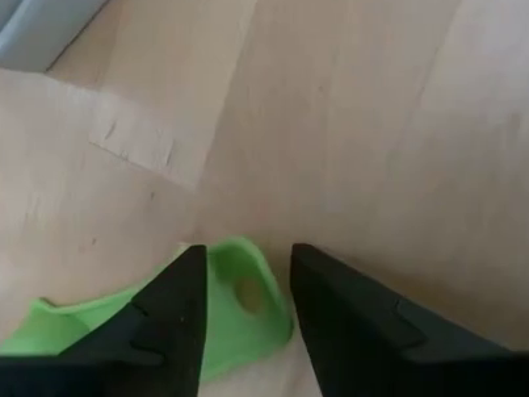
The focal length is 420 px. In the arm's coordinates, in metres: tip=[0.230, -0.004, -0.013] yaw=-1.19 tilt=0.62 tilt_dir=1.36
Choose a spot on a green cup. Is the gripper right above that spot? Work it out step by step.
Green cup: pixel (229, 316)
Where the gripper would land: (256, 265)
Gap right in the image ≈ -0.008 m
Gap up in the image ≈ -0.015 m
Image right, in the arm's axes = (cos(yaw), sin(yaw)) = (cos(-1.19), sin(-1.19)) = (0.372, -0.928)
Image up, in the arm's axes = (-sin(yaw), cos(yaw)) = (0.928, 0.372)
Move = gap right * image right + gap up * image up = -0.008 * (0.372, -0.928) + (-0.015) * (0.928, 0.372) = (-0.017, 0.002) m
New position = tip + move = (0.230, -0.004) + (-0.017, 0.002) = (0.213, -0.002) m
Length of the move = sqrt((-0.017)^2 + 0.002^2) = 0.017 m
Lined up (within 0.02 m)? 0.017 < 0.02, so yes
